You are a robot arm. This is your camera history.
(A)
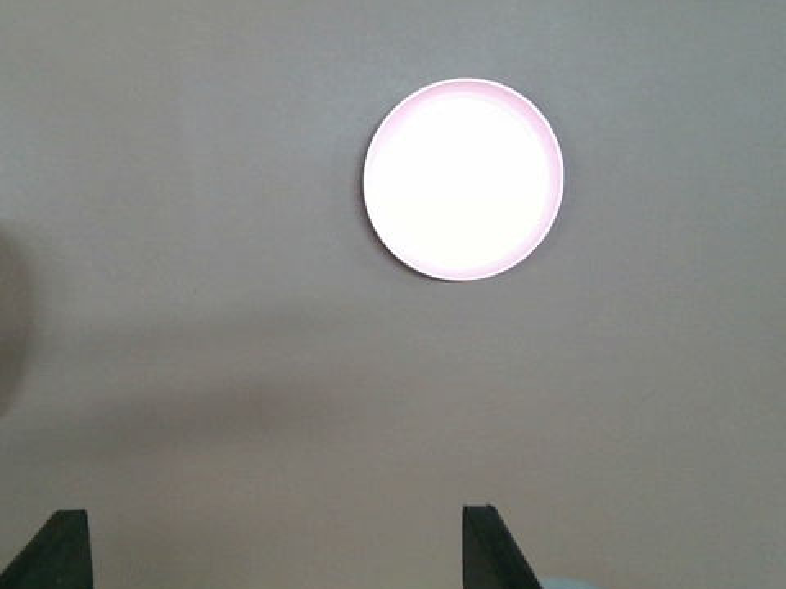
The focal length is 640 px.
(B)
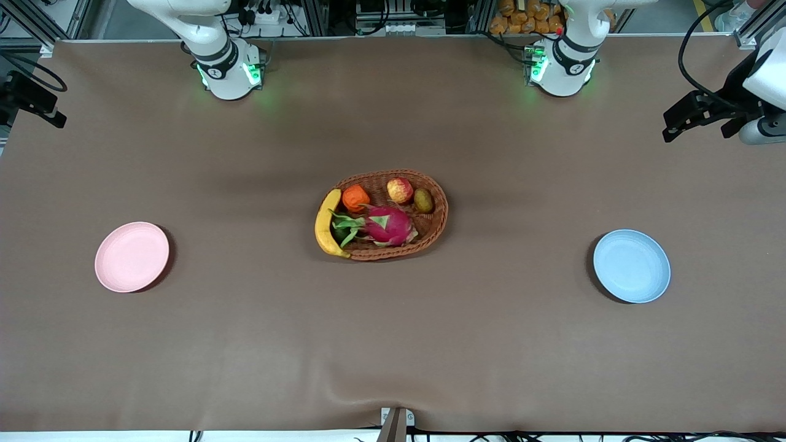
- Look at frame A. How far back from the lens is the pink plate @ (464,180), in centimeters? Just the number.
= 63.7
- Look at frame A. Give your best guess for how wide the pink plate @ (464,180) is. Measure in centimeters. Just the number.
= 19.9
